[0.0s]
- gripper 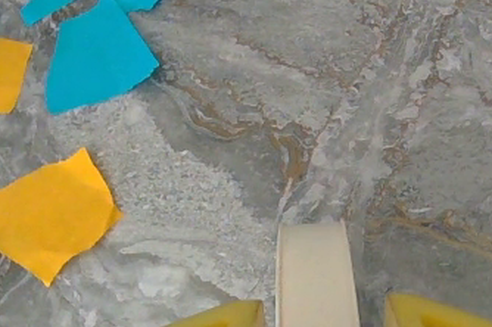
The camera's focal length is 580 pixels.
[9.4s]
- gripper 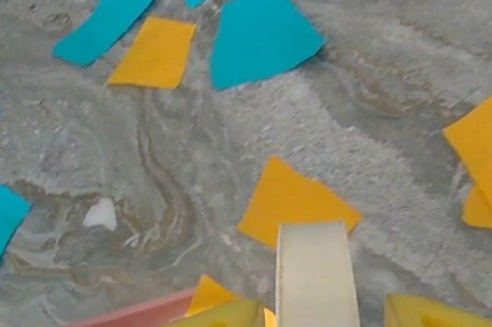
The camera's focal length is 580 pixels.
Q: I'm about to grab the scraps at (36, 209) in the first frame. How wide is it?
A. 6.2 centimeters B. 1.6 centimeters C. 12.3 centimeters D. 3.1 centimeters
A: A
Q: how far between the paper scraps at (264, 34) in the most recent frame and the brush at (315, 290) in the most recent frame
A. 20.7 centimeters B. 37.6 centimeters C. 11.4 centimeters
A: A
